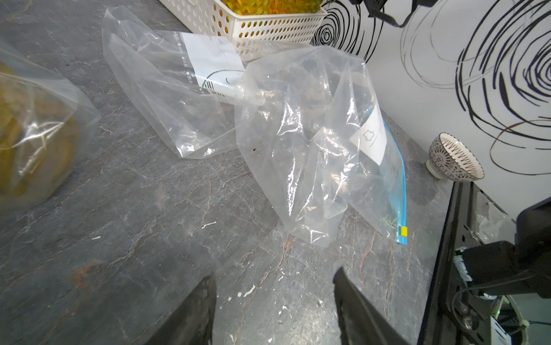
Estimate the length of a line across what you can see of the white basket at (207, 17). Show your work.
True size ≈ 34.2 cm
Edges: (173, 14), (318, 26)
Apparent size = √((318 - 173)² + (26 - 14)²) = 145 px
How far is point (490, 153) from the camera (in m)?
0.46
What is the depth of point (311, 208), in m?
0.17
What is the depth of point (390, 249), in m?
0.28
